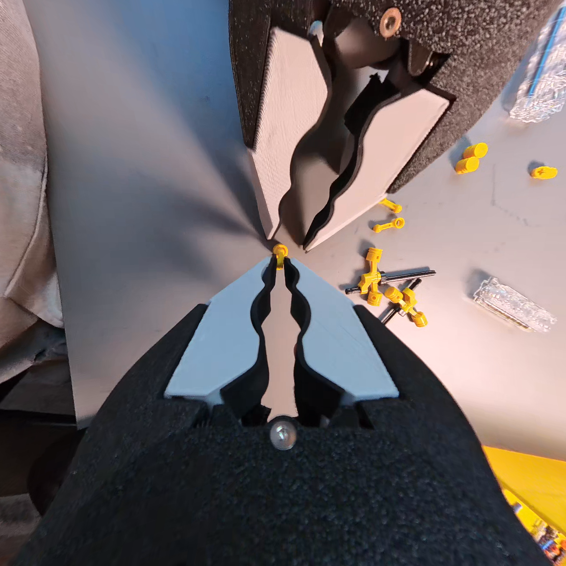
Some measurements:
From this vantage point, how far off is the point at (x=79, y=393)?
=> roughly 17.8 centimeters
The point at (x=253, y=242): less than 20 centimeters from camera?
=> yes
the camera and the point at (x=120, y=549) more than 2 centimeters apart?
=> yes
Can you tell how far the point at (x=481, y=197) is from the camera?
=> roughly 18.3 centimeters
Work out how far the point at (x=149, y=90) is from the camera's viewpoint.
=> roughly 13.8 centimeters
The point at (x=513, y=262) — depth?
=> roughly 20.2 centimeters
